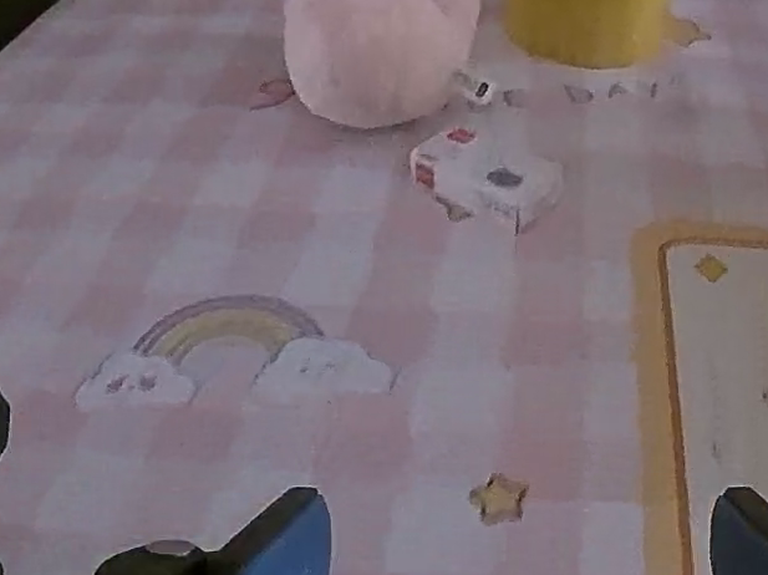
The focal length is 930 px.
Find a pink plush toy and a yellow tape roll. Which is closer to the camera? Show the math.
Pink plush toy: pixel (379, 39), depth ≈ 35.8 cm
Yellow tape roll: pixel (586, 5), depth ≈ 43.8 cm
Comparison: 35.8 < 43.8
Answer: pink plush toy
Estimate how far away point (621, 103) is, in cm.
43.0
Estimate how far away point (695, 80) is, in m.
0.450
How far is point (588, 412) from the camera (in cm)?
28.4
